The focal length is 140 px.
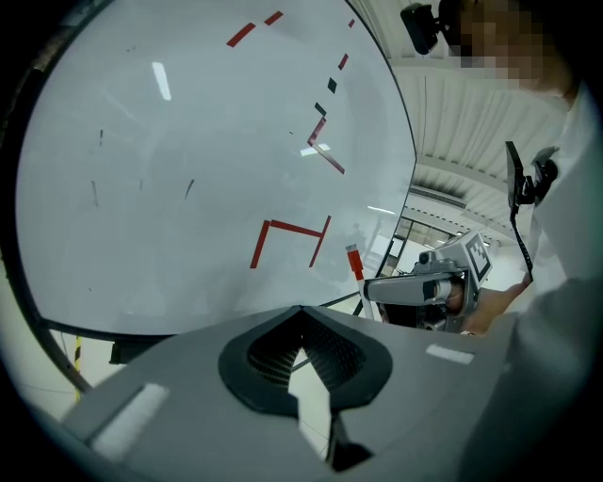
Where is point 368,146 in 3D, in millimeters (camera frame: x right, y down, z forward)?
(178, -246, 316)

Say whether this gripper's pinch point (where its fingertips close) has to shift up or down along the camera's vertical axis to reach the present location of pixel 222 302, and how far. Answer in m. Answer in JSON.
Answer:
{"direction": "down", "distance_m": 0.051}

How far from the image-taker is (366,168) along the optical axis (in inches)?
13.41

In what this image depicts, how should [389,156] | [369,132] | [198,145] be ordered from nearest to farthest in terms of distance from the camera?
[198,145] → [369,132] → [389,156]

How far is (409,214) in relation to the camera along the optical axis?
430.9 centimetres

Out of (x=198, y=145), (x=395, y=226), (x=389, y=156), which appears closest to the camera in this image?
(x=198, y=145)

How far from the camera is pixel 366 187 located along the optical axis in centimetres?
37.2

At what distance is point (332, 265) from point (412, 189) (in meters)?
3.710

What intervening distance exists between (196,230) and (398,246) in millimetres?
5758

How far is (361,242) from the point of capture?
0.468 meters

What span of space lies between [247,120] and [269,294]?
0.938 ft

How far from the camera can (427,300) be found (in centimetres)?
11.7

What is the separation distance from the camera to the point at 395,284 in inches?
5.29

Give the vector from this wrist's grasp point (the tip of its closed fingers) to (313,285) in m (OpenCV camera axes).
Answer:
(0.023, 0.069, 0.251)

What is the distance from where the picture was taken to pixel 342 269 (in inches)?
17.50

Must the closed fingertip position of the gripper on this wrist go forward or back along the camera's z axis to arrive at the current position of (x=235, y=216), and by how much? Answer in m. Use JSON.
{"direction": "forward", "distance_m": 0.067}

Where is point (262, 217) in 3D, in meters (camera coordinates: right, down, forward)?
(-0.057, -0.031, 0.204)

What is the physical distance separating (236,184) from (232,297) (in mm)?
176

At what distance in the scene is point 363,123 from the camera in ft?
0.893

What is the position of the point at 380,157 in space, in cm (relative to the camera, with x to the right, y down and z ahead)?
(24.3, -25.3, 37.2)

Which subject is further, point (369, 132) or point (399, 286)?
point (369, 132)

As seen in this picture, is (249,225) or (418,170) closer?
(249,225)

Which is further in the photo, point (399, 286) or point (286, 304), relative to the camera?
point (286, 304)

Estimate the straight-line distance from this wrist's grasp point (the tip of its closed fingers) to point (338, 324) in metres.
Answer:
0.039

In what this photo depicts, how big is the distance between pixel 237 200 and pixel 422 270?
0.283 metres

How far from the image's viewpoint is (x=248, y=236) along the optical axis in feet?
0.652

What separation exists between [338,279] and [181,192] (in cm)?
45.0
